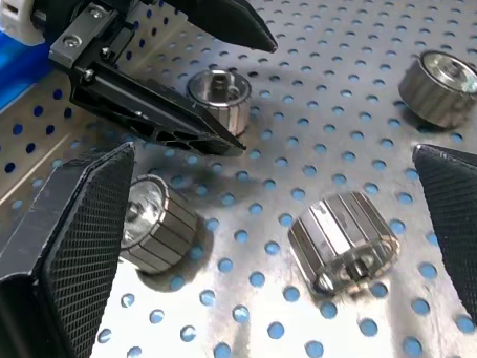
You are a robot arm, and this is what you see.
What would you say the width of the metal roller at pixel (x=441, y=87) is? About 1.3 inches
i need the depth for the metal roller at pixel (x=441, y=87) About 7.7 inches
